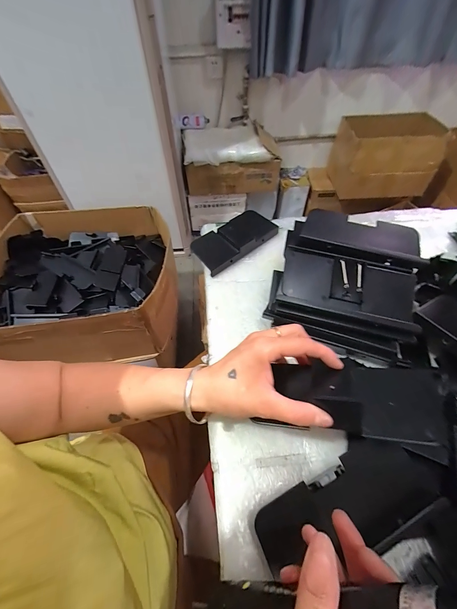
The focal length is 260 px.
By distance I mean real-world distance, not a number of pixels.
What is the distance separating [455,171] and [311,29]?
1.122m

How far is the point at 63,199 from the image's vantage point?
1.360 m

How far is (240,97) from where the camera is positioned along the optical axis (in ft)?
4.463

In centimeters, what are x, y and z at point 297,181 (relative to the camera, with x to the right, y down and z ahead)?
(42.1, -75.1, 159.6)

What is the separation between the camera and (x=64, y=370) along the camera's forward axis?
0.990 feet

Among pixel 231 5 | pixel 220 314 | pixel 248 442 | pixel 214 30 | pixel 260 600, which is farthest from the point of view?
pixel 214 30

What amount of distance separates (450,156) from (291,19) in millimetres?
1117

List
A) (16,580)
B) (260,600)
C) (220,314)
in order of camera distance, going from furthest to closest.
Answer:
(220,314) > (260,600) > (16,580)

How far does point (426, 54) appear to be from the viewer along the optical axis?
1207 millimetres

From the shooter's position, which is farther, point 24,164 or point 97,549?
point 24,164

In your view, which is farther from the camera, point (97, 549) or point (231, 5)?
point (231, 5)

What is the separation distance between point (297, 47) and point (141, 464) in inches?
65.18

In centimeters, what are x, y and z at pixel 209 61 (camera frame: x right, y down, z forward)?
(-9.0, -112.6, 121.3)

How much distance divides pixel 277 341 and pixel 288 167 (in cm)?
170.4

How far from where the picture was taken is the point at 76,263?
3.084 ft

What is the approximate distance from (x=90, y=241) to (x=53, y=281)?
0.242 metres

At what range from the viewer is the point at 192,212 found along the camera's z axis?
1.594 meters

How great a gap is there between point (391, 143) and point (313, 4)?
2.149 feet

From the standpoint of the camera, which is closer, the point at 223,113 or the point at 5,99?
the point at 5,99

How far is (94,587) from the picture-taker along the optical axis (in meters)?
0.171

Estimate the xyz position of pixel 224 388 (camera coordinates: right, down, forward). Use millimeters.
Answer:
(-4, 76, 236)

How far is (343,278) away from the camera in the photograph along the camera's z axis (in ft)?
1.101

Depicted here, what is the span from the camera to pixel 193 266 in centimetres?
162.8
